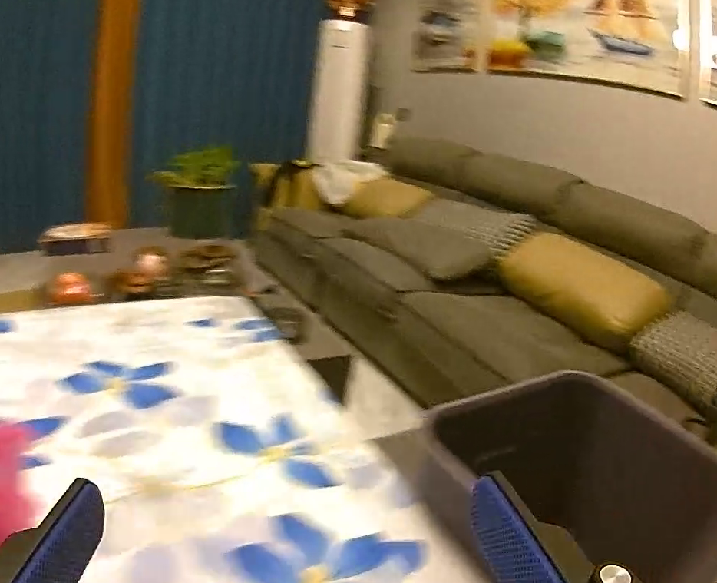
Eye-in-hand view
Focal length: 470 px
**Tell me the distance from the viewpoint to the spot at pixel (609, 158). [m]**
1.83

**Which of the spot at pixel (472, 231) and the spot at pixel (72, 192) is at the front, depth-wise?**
spot at pixel (472, 231)

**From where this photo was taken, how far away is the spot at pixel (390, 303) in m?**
1.60

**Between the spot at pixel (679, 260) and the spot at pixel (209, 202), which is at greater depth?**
spot at pixel (679, 260)

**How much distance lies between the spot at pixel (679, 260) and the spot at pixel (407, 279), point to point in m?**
1.04

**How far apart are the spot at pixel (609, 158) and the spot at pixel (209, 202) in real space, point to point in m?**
1.70

